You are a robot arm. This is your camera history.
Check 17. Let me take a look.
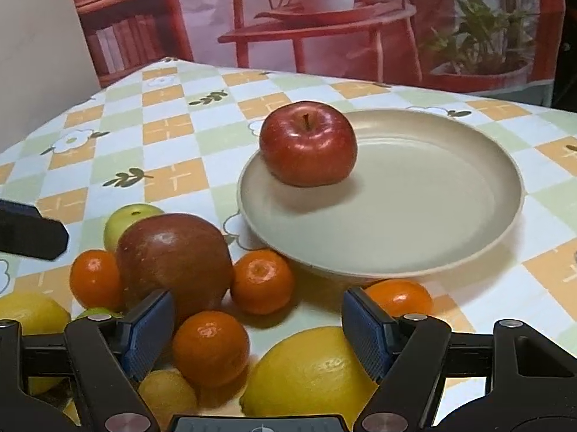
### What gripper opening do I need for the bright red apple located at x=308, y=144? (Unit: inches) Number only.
2.7

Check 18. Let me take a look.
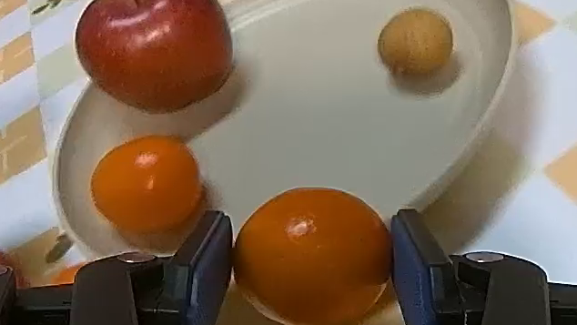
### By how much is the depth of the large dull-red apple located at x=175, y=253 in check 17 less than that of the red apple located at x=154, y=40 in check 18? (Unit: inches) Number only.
2.6

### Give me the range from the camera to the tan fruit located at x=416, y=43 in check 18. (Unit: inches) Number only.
9.9

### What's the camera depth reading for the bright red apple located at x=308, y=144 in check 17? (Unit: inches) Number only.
11.6

